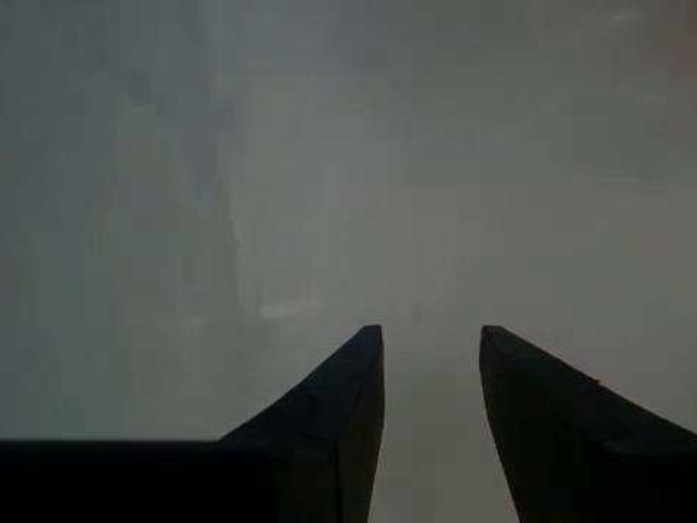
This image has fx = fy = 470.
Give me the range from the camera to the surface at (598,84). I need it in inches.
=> 8.9 in
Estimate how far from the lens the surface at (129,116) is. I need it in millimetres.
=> 239 mm
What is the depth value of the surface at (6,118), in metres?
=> 0.243 m
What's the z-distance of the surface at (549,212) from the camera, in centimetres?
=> 21.3 cm
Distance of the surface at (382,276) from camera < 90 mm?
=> No
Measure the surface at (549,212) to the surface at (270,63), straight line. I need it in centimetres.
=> 15.6 cm
